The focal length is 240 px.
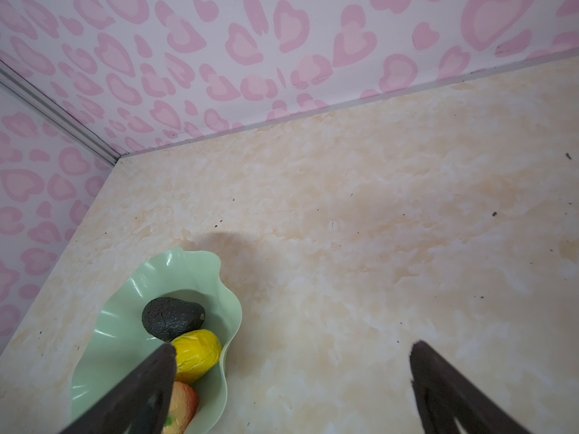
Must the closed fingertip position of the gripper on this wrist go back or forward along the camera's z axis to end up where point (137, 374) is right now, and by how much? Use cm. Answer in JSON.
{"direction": "back", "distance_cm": 1.7}

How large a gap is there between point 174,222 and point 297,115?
30.3 cm

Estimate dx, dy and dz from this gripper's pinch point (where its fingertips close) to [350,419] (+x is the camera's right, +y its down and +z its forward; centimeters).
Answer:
(5.6, 12.4, 12.8)

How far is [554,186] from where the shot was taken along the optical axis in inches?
9.60

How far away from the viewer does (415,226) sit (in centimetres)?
28.0

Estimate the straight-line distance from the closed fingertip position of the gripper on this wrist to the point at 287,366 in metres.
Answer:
0.199

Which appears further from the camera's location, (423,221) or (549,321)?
(423,221)

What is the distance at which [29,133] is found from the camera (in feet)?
1.943

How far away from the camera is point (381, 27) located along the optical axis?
13.66 inches

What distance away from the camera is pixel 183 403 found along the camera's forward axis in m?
0.239

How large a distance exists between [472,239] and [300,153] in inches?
10.35

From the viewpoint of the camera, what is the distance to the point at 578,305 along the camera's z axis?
19.9 centimetres

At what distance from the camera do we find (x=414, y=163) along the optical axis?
1.044 feet

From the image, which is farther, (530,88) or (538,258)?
(530,88)

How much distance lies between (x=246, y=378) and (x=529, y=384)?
25.6cm

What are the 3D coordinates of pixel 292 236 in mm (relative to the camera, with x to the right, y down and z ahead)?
(5, 25, 340)

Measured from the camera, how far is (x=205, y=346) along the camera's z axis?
27.2cm

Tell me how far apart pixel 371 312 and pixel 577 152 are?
0.264 m

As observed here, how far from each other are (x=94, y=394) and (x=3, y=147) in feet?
1.974

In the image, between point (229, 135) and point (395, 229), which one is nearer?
point (395, 229)

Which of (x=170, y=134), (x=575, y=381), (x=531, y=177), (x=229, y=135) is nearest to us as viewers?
(x=575, y=381)

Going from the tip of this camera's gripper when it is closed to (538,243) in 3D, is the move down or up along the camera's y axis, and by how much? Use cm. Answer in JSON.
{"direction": "up", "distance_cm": 2.7}

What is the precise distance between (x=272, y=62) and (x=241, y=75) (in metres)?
0.067

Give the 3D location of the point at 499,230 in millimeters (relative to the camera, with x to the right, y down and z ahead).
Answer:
(214, 12, 245)

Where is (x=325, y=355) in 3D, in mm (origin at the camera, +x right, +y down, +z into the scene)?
(38, 136, 255)

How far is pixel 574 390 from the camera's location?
179mm

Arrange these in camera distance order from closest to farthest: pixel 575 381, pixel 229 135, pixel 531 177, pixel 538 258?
1. pixel 575 381
2. pixel 538 258
3. pixel 531 177
4. pixel 229 135
